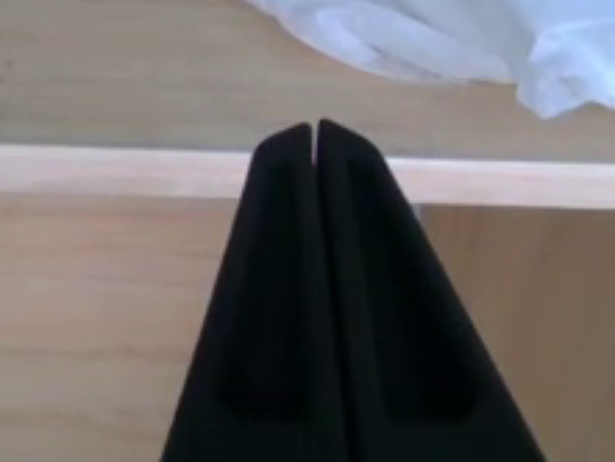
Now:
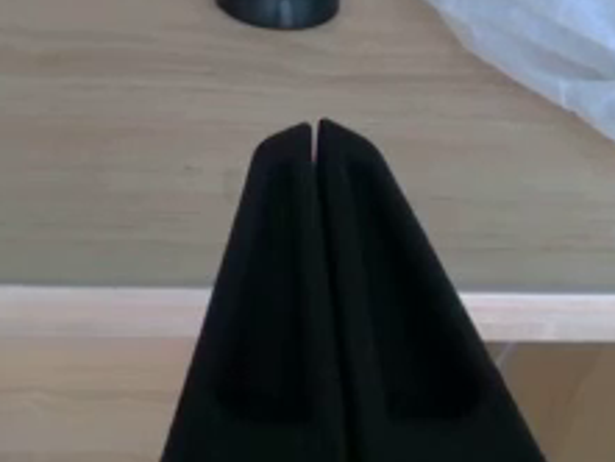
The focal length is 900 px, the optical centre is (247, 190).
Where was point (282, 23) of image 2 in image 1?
out of view
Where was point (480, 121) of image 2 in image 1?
[191, 24]
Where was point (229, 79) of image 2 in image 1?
out of view
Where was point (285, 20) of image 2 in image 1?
out of view
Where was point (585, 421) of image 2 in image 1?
hidden
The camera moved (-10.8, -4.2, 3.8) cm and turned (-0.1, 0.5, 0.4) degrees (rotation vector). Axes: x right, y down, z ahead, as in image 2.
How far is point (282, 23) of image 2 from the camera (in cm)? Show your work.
In image 1: out of view, so can't triangulate
Depth ~ 36.3 cm
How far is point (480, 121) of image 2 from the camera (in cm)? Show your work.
In image 1: (191, 24)
Lens distortion: small
With the camera's turn undone = (191, 24) rotated by (0.1, -0.5, -0.4) degrees = (182, 23)
Disparity in x = 182 - 480 = -298 px
Pixels from centre = 182 - 247 = -65 px
Depth = (focal length * move right - pixels from centre * move ahead) / disparity = (900 * (-10.8) - (-65) * 3.8) / (-298) = (-9720 - (-247)) / (-298) = -9473 / (-298) = 31.8 cm
